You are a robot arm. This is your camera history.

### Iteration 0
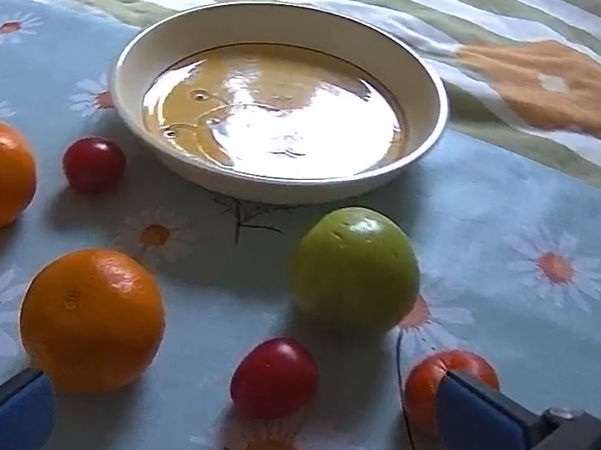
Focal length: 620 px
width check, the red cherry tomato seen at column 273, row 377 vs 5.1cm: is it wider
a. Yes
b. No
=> b

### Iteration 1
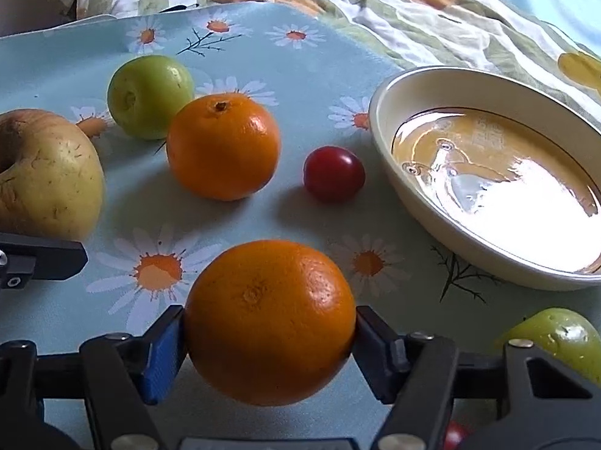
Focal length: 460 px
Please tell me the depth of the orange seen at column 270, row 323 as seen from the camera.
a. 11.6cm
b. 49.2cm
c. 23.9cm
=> a
